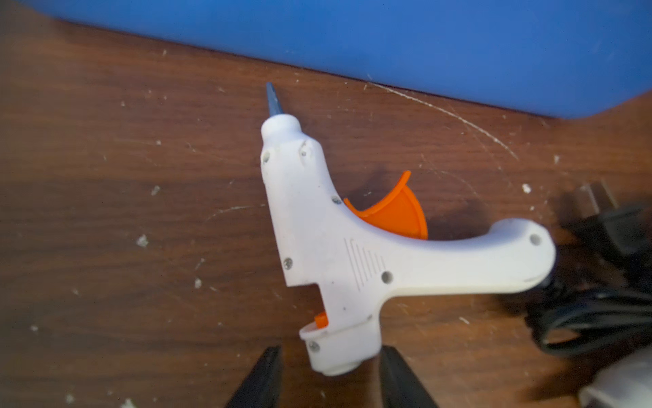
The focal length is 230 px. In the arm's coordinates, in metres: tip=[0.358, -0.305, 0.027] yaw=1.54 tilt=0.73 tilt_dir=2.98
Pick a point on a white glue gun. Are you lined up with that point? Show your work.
White glue gun: pixel (365, 262)
Going straight down, the gripper lands at: (326, 349)
Offset right in the image ≈ 0.012 m
Offset up in the image ≈ 0.031 m
Image right, in the arm's axes = (cos(yaw), sin(yaw)) = (cos(1.54), sin(1.54)) = (0.031, 1.000)
Image up, in the arm's axes = (-sin(yaw), cos(yaw)) = (-1.000, 0.031)
Move = offset right × image right + offset up × image up = 0.012 × (0.031, 1.000) + 0.031 × (-1.000, 0.031) = (-0.031, 0.013) m
Goal = tip + move = (0.358, -0.305) + (-0.031, 0.013) = (0.327, -0.292) m
Distance to move = √((-0.031)² + 0.013²) = 0.034 m
Lined up (within 0.02 m)? 0.034 ≥ 0.02, so no
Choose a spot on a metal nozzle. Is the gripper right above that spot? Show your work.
Metal nozzle: pixel (272, 99)
Going straight down, the gripper lands at: (326, 349)
Offset right in the image ≈ -0.027 m
Offset up in the image ≈ 0.111 m
Image right, in the arm's axes = (cos(yaw), sin(yaw)) = (cos(1.54), sin(1.54)) = (0.031, 1.000)
Image up, in the arm's axes = (-sin(yaw), cos(yaw)) = (-1.000, 0.031)
Move = offset right × image right + offset up × image up = -0.027 × (0.031, 1.000) + 0.111 × (-1.000, 0.031) = (-0.112, -0.024) m
Goal = tip + move = (0.358, -0.305) + (-0.112, -0.024) = (0.246, -0.329) m
Distance to move = √((-0.112)² + (-0.024)²) = 0.115 m
Lined up (within 0.02 m)? 0.115 ≥ 0.02, so no
